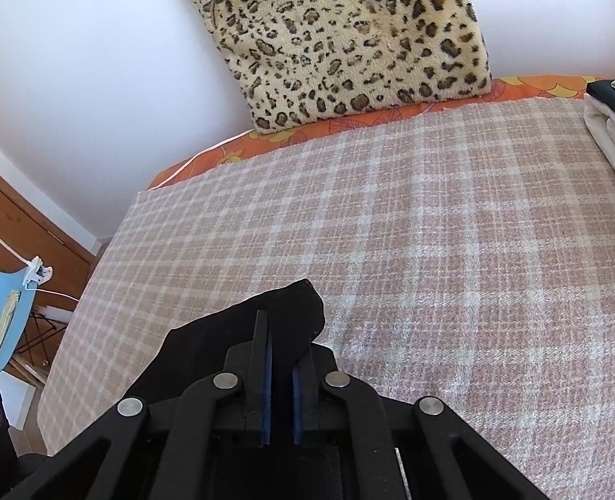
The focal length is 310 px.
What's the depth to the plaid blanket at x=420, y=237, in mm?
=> I'd say 225 mm.
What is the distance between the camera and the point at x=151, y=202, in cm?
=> Somewhere near 54.9 cm.
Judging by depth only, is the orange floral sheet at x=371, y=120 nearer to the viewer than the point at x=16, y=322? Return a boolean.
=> true
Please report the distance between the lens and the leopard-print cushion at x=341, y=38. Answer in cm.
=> I'd say 31.6 cm.
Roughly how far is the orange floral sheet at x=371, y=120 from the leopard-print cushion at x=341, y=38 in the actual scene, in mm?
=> That's roughly 113 mm.
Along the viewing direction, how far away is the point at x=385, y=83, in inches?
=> 12.9 in from the camera.
